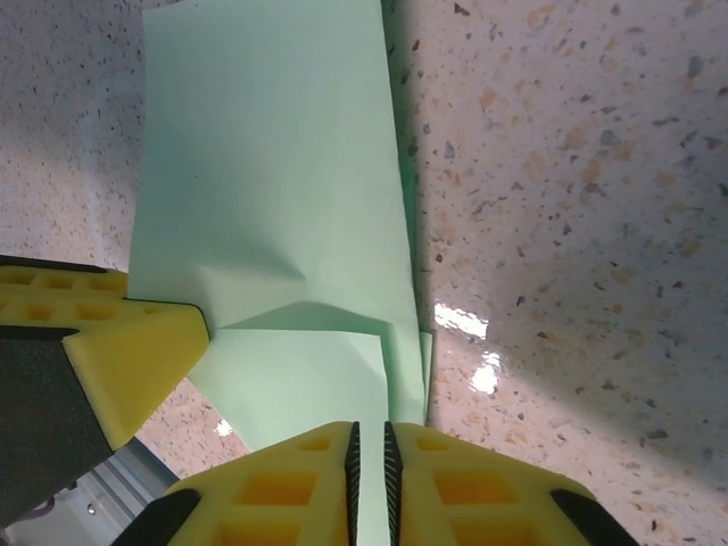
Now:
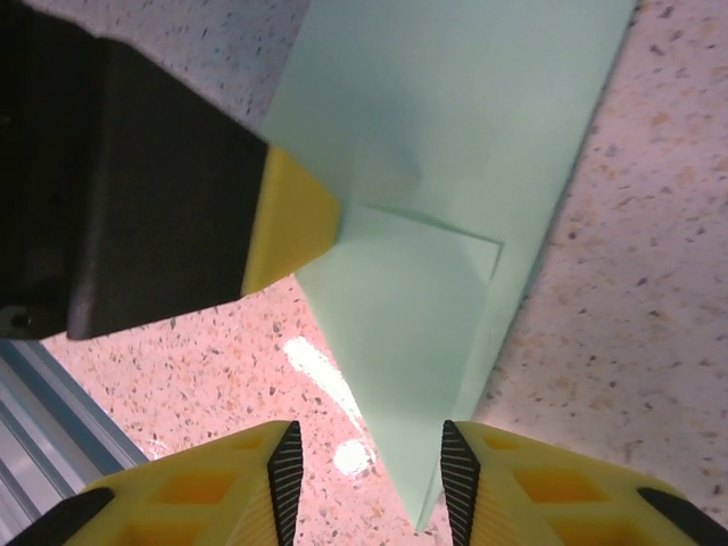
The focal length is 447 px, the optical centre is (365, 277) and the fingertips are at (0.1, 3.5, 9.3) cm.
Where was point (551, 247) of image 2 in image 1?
[424, 274]
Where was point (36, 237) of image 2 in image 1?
out of view
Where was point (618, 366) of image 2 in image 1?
[521, 397]
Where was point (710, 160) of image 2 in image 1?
[555, 138]
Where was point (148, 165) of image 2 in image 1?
out of view
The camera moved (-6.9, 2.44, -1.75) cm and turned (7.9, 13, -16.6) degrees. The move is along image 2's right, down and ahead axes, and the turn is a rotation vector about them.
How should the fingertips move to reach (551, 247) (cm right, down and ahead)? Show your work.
Same point in image 1: (424, 274)
Lens distortion: small
With the camera's turn undone = (424, 274) rotated by (-7.9, -13, 16.6) degrees = (313, 338)
Parallax in x = 313 - 551 = -238 px
Pixels from centre = 313 - 365 = -52 px
Depth = (focal length * move right - pixels from centre * move ahead) / parallax = (447 * (-6.9) - (-52) * (-1.75)) / (-238) = (-3084.3 - 91) / (-238) = -3175.3 / (-238) = 13.3 cm
Right of the camera = (x - centre x) * depth / focal length = (551 - 365) * 13.3 / 447 = 5.5 cm
Down from the camera = (y - centre y) * depth / focal length = (247 - 277) * 13.3 / 447 = -0.9 cm
Offset = (right, down, depth) - fingertips = (5.5, -0.9, 13.3) - (0.1, 3.5, 9.3) = (5.4, -4.4, 4.0) cm
Between the fingers? no
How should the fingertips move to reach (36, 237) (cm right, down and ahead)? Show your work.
Same point in image 1: out of view, so can't triangulate
Depth ~ 8.5 cm
Right of the camera = (x - centre x) * depth / focal length = (36 - 365) * 8.5 / 447 = -6.3 cm
Down from the camera = (y - centre y) * depth / focal length = (237 - 277) * 8.5 / 447 = -0.8 cm
Offset = (right, down, depth) - fingertips = (-6.3, -0.8, 8.5) - (0.1, 3.5, 9.3) = (-6.4, -4.3, -0.8) cm
Between the fingers? no
